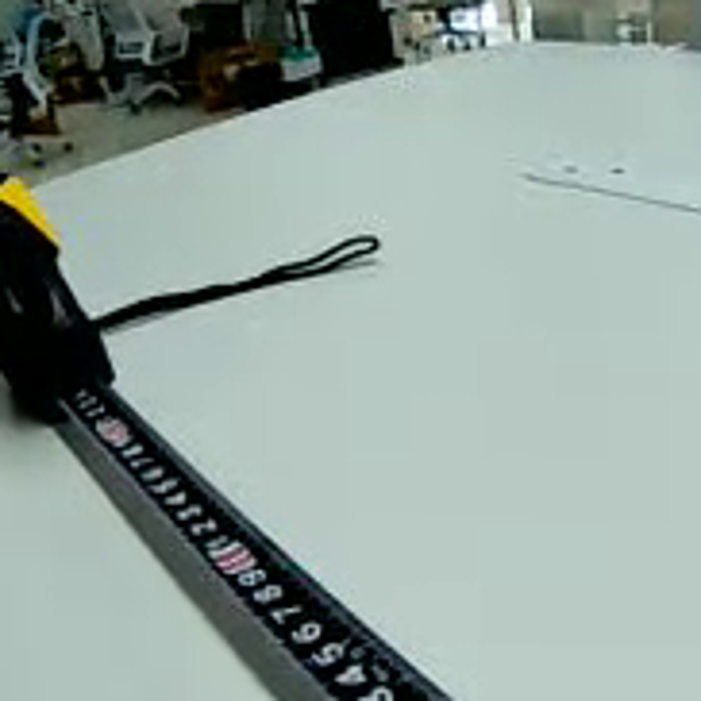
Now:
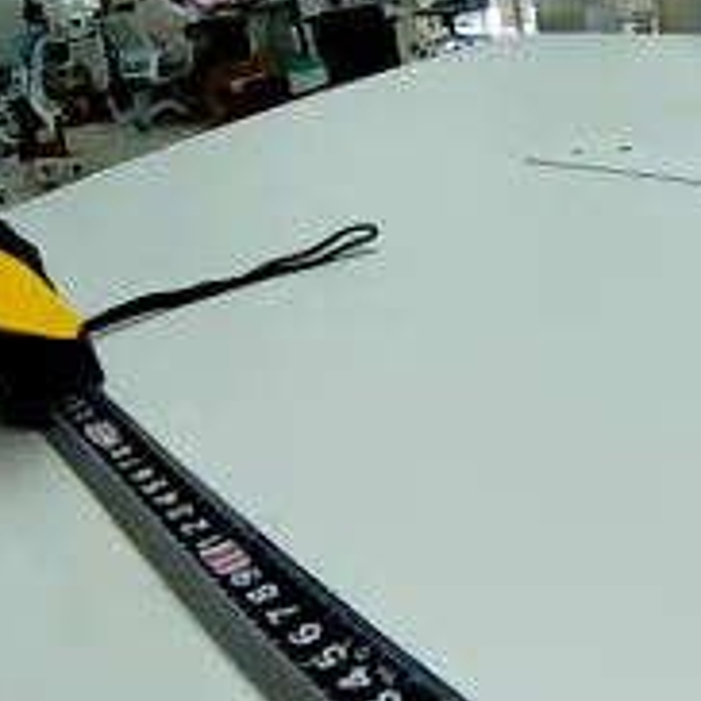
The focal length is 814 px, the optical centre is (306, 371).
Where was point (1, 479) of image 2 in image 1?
[12, 470]
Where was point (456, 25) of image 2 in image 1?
[451, 20]
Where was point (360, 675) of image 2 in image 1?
[356, 673]
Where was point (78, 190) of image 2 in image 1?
[82, 181]
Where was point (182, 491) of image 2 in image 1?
[191, 491]
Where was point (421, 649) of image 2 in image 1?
[408, 649]
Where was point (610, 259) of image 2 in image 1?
[597, 283]
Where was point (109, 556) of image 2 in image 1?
[121, 551]
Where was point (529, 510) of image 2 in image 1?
[512, 524]
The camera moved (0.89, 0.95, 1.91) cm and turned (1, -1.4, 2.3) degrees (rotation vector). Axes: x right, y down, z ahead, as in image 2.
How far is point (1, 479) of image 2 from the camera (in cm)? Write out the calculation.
In image 1: (12, 470)
Lens distortion: too large to triangulate
Depth by eye ≈ 30.4 cm
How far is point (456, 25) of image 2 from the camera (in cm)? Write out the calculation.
In image 1: (451, 20)
Lens distortion: too large to triangulate
Depth by eye ≈ 520.1 cm
